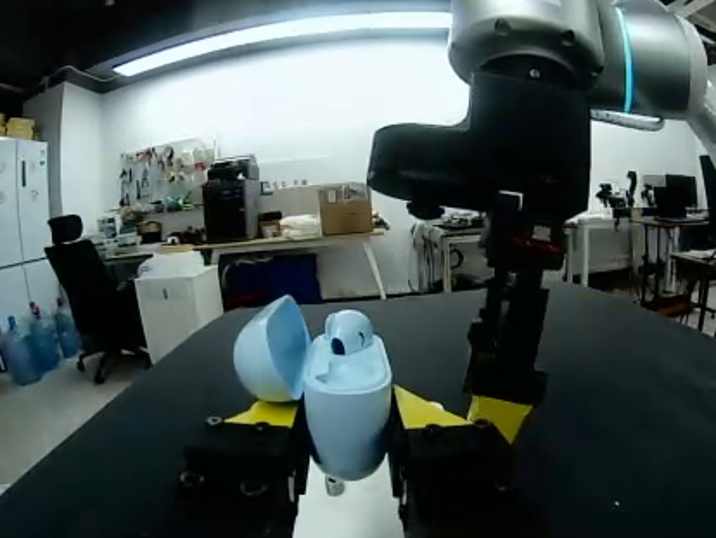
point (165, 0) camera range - 229.9 cm
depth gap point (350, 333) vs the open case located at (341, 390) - 2.2 cm
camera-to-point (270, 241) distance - 245.1 cm
